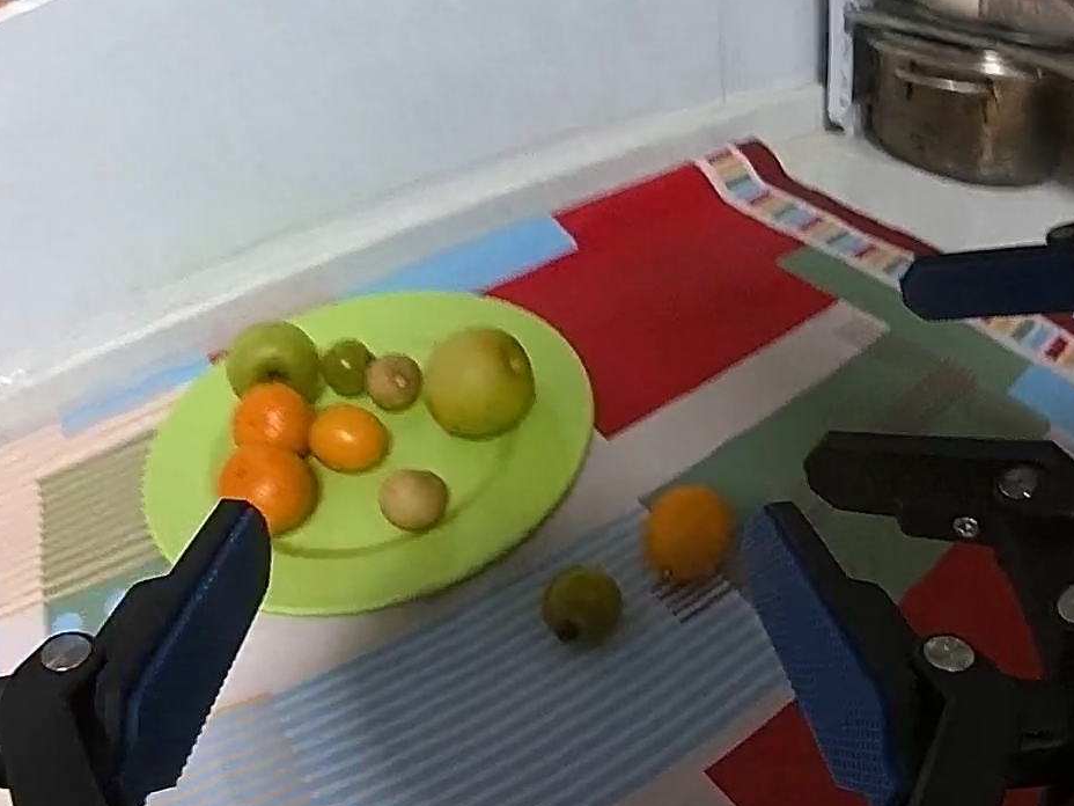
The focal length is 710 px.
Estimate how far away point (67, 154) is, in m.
0.329
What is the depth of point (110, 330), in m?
0.380
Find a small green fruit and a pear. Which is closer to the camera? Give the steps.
Small green fruit: at (582, 605), depth ≈ 22.5 cm
Pear: at (480, 381), depth ≈ 30.5 cm
Depths: 22.5 < 30.5
Closer: small green fruit
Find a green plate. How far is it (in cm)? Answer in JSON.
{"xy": [515, 518], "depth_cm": 26.9}
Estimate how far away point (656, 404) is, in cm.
33.7
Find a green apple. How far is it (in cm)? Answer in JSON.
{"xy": [272, 356], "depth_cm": 33.9}
